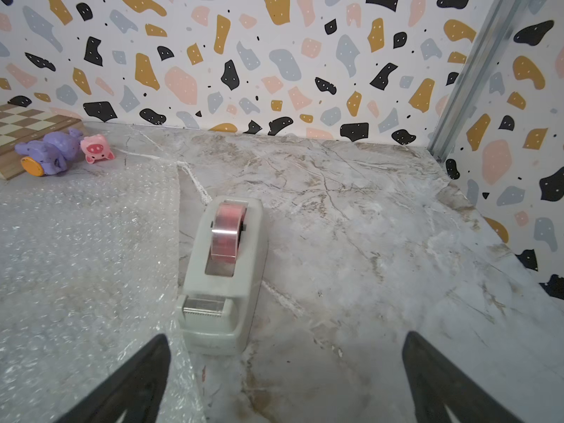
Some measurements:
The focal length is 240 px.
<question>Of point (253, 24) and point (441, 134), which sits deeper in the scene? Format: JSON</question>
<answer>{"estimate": "point (441, 134)"}</answer>
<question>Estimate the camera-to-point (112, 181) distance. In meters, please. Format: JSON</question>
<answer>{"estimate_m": 0.312}</answer>
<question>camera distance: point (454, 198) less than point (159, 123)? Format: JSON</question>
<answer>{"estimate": true}</answer>
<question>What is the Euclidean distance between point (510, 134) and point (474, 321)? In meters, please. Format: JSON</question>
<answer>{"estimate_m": 0.288}</answer>
